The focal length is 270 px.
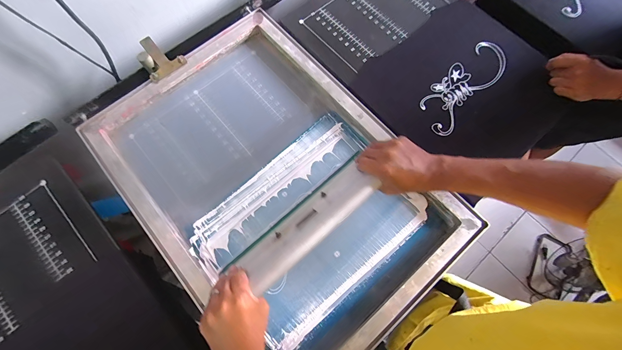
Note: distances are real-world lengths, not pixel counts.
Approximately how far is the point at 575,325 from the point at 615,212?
0.153 meters

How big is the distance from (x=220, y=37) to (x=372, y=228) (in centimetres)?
51.7

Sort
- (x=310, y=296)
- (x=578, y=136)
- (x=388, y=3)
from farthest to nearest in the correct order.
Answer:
(x=578, y=136) > (x=388, y=3) > (x=310, y=296)

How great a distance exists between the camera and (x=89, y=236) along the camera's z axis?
490 millimetres

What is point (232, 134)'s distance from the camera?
54.9 cm

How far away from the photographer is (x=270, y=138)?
21.60 inches

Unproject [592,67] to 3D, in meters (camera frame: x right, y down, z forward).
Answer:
(0.572, -0.218, 0.540)

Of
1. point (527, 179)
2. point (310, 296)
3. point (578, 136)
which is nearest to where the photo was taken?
point (527, 179)

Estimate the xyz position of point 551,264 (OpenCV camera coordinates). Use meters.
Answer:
(1.035, 0.387, 1.144)

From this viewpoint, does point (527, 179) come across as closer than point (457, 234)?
Yes

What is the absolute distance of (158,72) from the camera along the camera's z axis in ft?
1.847

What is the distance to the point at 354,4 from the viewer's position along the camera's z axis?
0.654 m

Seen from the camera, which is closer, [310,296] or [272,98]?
[310,296]

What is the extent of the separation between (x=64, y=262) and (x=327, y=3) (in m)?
0.799

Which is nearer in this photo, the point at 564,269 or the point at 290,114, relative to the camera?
the point at 290,114

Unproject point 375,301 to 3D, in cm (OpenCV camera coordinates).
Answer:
(11.1, 22.0, 46.1)

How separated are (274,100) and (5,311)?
614 millimetres

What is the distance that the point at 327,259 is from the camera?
0.483 m

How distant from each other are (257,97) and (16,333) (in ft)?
1.942

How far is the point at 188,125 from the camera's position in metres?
0.553

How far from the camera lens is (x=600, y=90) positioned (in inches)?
21.34

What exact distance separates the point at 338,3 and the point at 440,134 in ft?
1.379

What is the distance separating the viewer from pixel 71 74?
0.566 meters
